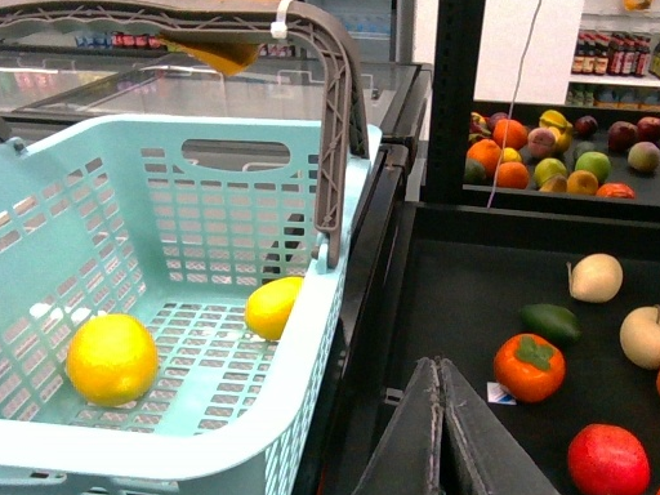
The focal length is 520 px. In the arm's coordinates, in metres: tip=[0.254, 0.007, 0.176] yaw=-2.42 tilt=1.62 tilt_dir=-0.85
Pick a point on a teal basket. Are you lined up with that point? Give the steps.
Teal basket: pixel (168, 449)
Where the gripper would land if lowered vertically: below the image
Error right in the image ≈ -0.077 m
Error up in the image ≈ 0.038 m
Image right, in the arm's axes = (cos(yaw), sin(yaw)) = (cos(-2.42), sin(-2.42)) = (-0.751, -0.661)
Image up, in the arm's axes = (-sin(yaw), cos(yaw)) = (0.661, -0.751)
Move = error right * image right + error up * image up = -0.077 * (-0.751, -0.661) + 0.038 * (0.661, -0.751) = (0.083, 0.022) m
New position = tip + move = (0.254, 0.007) + (0.083, 0.022) = (0.337, 0.029) m
Distance to move = sqrt(0.083^2 + 0.022^2) = 0.086 m
Lined up (within 0.02 m)? 0.086 >= 0.02, so no
